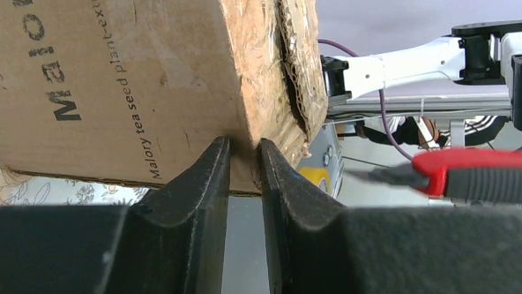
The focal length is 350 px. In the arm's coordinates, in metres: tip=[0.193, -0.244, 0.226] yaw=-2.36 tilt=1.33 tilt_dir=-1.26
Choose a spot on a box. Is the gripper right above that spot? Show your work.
Box: pixel (145, 20)
Where the gripper would land: (4, 150)
Error right in the image ≈ -0.045 m (measured parallel to the ground, though from here the point appears right of the landing spot)
Error up in the image ≈ 0.043 m
Image right, in the arm's axes = (cos(yaw), sin(yaw)) = (cos(-2.36), sin(-2.36)) = (-0.710, -0.704)
Image up, in the arm's axes = (-sin(yaw), cos(yaw)) = (0.704, -0.710)
Move = error right × image right + error up × image up = -0.045 × (-0.710, -0.704) + 0.043 × (0.704, -0.710) = (0.062, 0.001) m
New position = tip + move = (0.193, -0.244) + (0.062, 0.001) = (0.255, -0.243) m
Length of the move = √(0.062² + 0.001²) = 0.062 m
Lined up (within 0.02 m)? 0.062 ≥ 0.02, so no
